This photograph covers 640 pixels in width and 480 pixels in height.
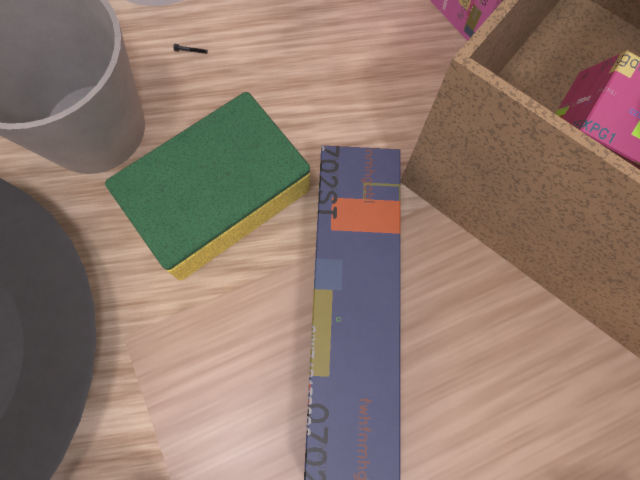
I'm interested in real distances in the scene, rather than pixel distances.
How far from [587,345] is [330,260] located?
0.514 ft

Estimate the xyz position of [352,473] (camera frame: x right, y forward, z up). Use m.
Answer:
(0.015, 0.224, -0.106)

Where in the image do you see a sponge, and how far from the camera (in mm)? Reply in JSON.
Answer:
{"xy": [210, 185], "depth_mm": 270}

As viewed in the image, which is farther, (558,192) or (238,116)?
(238,116)

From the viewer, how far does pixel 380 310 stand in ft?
0.806

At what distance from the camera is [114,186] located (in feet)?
0.881

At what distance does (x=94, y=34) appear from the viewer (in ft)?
0.917

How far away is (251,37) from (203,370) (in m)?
0.220

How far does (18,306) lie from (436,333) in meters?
0.236

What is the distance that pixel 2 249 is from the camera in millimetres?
282

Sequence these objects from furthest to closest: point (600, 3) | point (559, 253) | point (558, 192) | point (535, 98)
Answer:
1. point (600, 3)
2. point (535, 98)
3. point (559, 253)
4. point (558, 192)

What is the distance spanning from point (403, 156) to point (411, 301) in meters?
0.092

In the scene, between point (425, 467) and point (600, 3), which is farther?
point (600, 3)

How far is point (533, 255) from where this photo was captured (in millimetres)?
269

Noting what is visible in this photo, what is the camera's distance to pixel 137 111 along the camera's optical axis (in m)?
0.291

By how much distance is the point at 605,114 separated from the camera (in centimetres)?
21.7

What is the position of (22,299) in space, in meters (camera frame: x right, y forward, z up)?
(-0.167, 0.277, -0.033)

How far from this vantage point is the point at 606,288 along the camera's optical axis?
0.246 m
